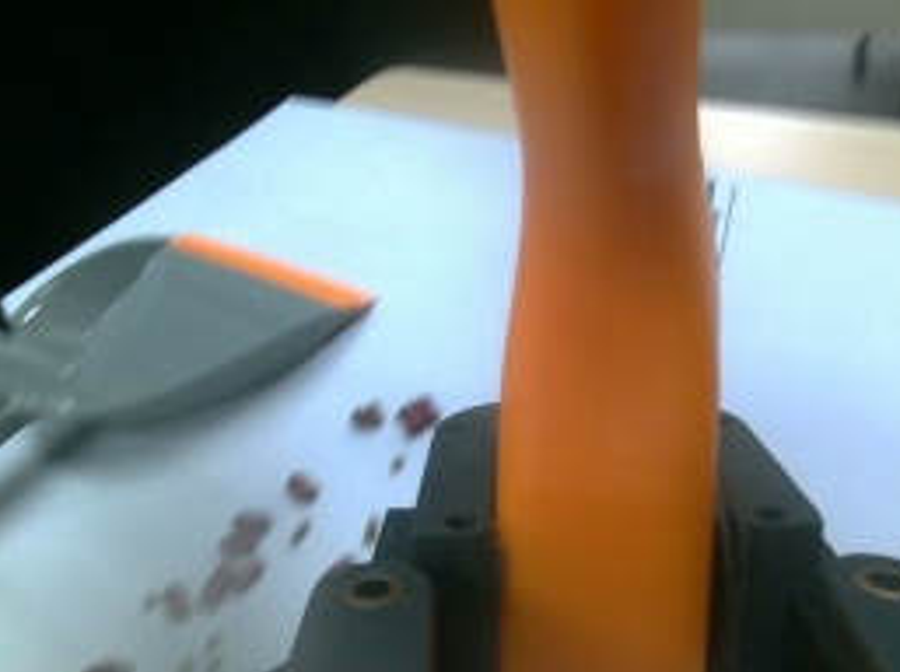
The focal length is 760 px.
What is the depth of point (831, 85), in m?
1.41
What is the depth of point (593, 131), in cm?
7.6
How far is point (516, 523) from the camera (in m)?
0.08
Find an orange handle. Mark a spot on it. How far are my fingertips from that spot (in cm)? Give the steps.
Where the fingertips would meet: pixel (573, 462), depth ≈ 11.2 cm
Orange handle: pixel (611, 355), depth ≈ 7.6 cm
Ahead = object depth - fingertip depth = 7.6 - 11.2 = -3.6 cm
Right of the fingertips ≈ 0.1 cm
Down from the fingertips ≈ -1.3 cm
Distance = √(ahead² + right² + down²) = √((-3.6)² + 0.1² + (-1.3)²) = 3.8 cm
